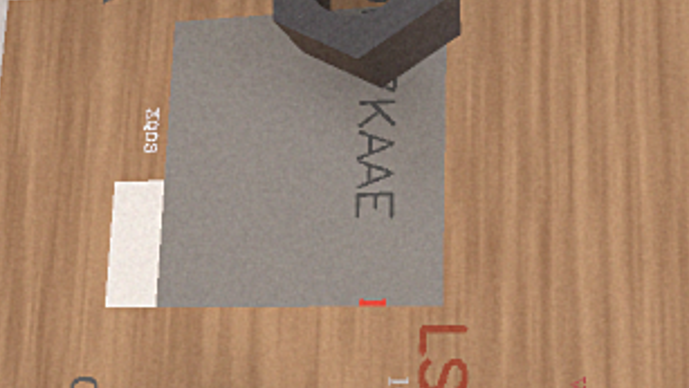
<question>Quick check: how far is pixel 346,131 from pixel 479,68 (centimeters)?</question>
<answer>Around 3.4 cm.</answer>
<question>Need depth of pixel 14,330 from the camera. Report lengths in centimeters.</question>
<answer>Around 24.2 cm.</answer>
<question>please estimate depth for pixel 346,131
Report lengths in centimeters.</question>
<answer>Around 22.8 cm.</answer>
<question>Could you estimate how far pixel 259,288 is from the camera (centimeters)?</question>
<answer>Around 22.6 cm.</answer>
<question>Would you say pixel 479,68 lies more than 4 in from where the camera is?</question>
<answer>Yes.</answer>
